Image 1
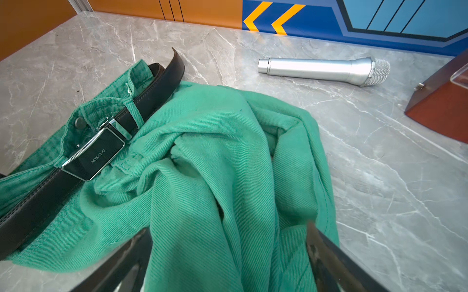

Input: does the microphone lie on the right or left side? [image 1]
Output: right
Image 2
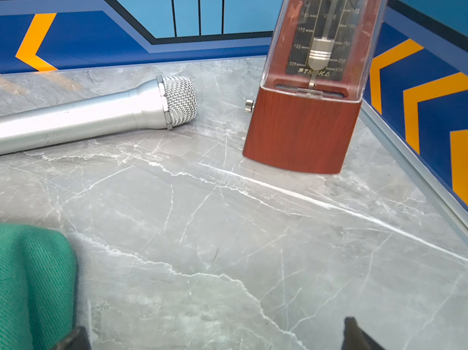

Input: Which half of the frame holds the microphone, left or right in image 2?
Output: left
